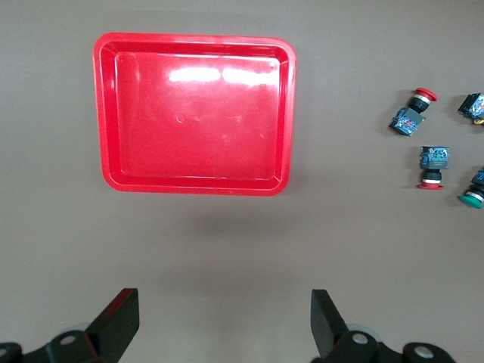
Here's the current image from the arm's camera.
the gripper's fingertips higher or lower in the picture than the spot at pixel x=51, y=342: higher
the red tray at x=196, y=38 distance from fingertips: 425 millimeters
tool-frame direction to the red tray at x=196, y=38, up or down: up
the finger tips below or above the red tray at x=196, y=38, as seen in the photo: below
